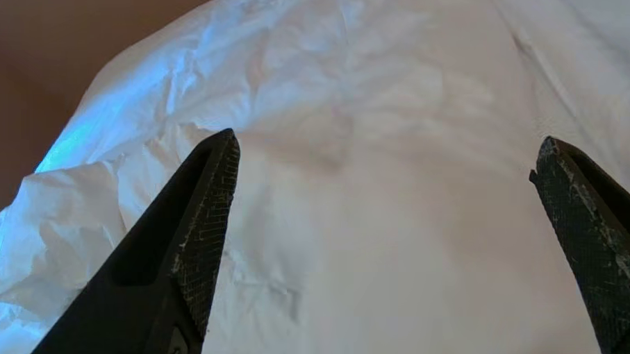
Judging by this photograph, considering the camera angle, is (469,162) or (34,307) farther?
(34,307)

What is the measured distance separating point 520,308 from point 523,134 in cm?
23.8

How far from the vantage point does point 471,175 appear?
1.752 ft

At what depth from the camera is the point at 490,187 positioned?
1.694 feet

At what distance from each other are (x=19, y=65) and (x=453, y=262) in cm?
288.5

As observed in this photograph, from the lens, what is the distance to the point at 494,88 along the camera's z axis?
25.17 inches

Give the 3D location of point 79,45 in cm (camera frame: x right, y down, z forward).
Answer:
(-128.9, -72.6, 256.6)

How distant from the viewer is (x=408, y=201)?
0.55m

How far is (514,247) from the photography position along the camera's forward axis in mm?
467

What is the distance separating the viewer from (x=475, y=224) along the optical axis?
1.623ft

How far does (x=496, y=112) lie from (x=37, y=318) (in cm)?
82.9

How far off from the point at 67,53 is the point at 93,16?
0.29 m

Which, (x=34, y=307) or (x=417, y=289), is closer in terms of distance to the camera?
(x=417, y=289)

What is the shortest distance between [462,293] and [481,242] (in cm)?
6.1

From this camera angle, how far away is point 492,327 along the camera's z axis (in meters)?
0.44

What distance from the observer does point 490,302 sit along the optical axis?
1.474 feet

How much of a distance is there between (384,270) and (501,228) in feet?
0.46

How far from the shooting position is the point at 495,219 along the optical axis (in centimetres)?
49.0

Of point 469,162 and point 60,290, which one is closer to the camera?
point 469,162

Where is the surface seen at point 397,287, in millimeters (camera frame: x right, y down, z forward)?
(93, 124, 500)

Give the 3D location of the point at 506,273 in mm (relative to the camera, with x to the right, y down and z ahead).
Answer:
(202, 102, 457)
